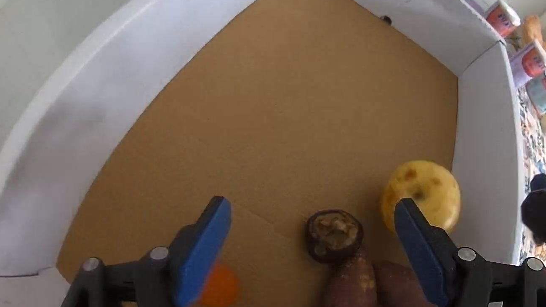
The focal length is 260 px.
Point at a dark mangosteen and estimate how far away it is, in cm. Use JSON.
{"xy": [334, 234], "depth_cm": 17.4}
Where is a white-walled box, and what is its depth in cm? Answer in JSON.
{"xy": [154, 54], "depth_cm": 14.9}
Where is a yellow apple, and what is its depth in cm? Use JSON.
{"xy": [419, 194], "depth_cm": 17.1}
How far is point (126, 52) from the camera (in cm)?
11.6
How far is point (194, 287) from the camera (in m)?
0.066
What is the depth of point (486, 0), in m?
1.991
